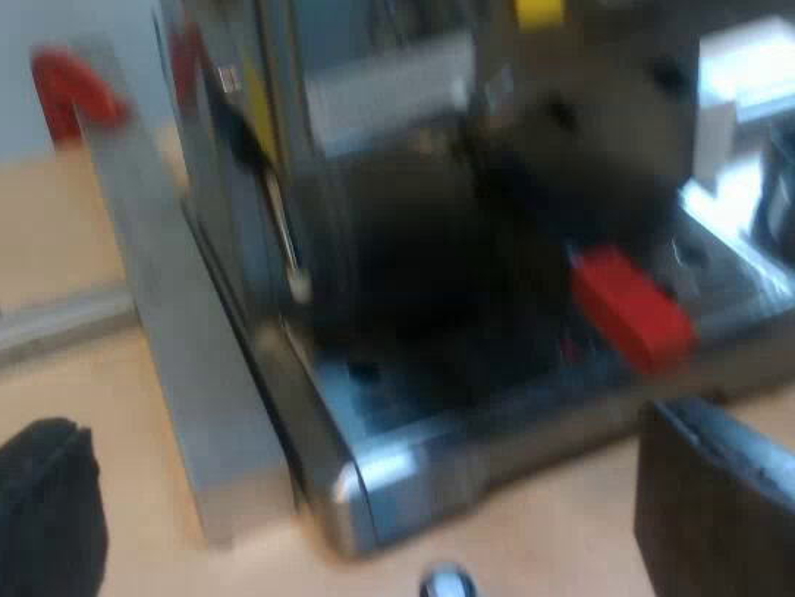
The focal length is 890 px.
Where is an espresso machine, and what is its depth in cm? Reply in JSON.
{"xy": [437, 90], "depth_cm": 34.8}
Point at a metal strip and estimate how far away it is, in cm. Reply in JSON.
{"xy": [34, 332], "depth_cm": 59.6}
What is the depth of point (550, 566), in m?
0.461
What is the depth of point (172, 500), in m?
0.509
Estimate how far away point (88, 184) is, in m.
0.770
